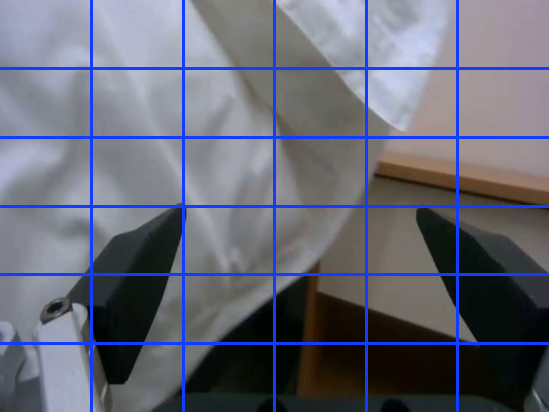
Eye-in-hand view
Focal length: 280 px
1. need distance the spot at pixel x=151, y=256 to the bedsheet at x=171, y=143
2.6 in.
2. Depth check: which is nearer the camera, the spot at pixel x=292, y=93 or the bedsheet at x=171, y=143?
The bedsheet at x=171, y=143.
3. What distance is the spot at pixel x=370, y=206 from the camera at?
15.5 in.
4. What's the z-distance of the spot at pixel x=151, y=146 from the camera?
5.4 in.
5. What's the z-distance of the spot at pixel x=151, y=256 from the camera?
3.7 in.
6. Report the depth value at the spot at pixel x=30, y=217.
3.7 in.
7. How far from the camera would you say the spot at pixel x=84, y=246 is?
4.3 in.
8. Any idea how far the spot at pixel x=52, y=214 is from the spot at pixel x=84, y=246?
0.6 in.
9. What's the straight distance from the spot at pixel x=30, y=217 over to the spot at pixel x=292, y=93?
7.1 in.
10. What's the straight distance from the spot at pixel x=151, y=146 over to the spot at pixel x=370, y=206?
12.8 in.
